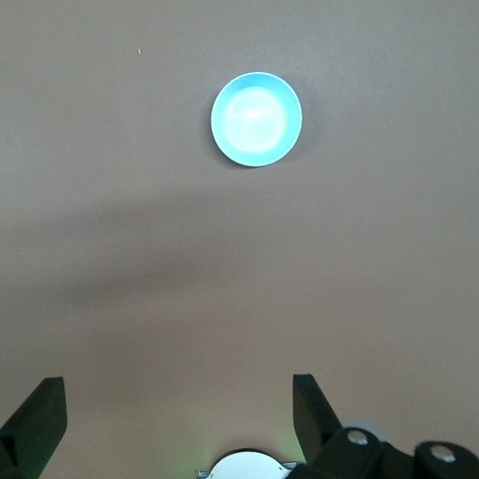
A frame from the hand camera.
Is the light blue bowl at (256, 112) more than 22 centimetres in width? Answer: No.
